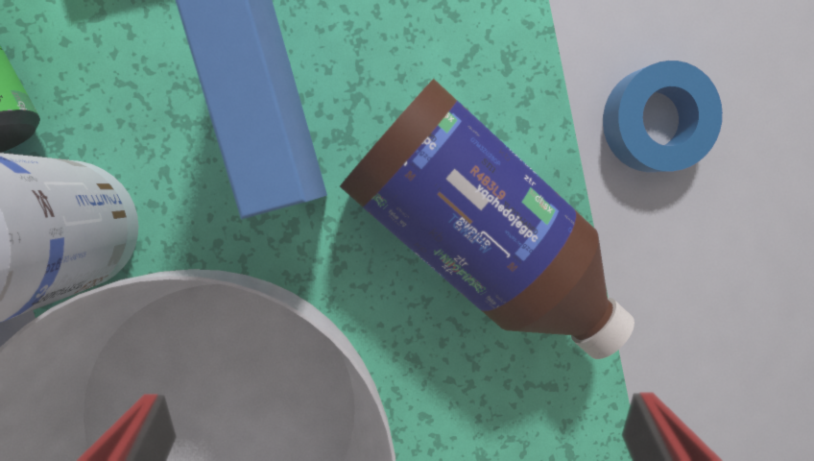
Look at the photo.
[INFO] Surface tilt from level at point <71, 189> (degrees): 90
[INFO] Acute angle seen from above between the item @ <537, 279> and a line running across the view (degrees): 41
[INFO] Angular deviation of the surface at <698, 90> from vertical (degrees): 90
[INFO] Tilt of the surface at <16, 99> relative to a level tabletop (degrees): 78
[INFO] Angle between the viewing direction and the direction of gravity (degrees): 7
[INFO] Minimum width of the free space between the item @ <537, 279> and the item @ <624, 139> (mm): 49
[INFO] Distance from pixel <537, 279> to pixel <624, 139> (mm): 105
